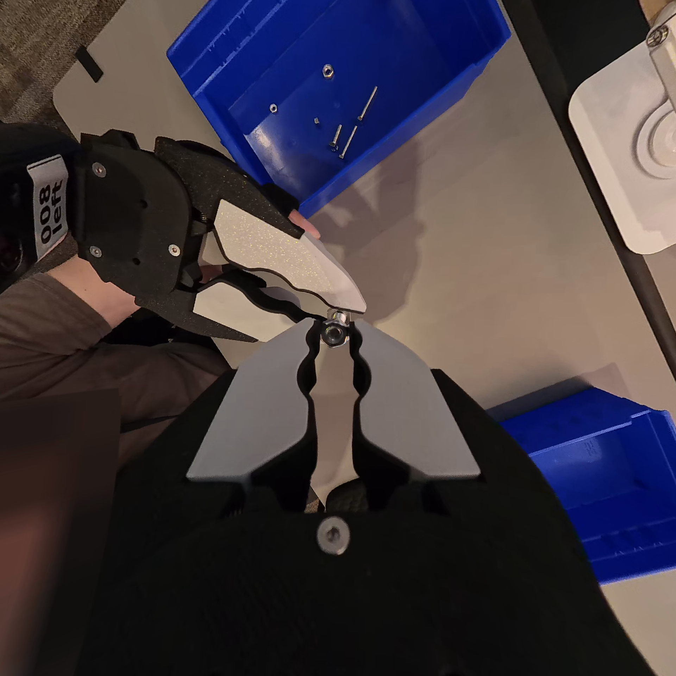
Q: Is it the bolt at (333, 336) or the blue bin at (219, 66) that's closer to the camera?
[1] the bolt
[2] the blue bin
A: [1]
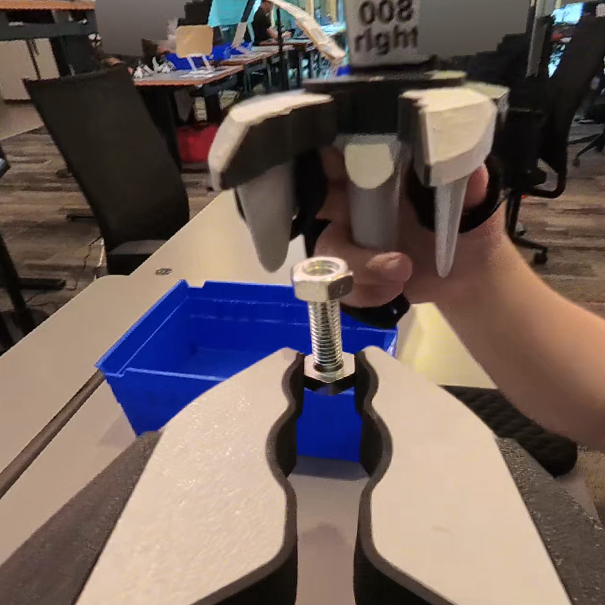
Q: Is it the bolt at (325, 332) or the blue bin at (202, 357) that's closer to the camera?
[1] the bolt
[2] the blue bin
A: [1]
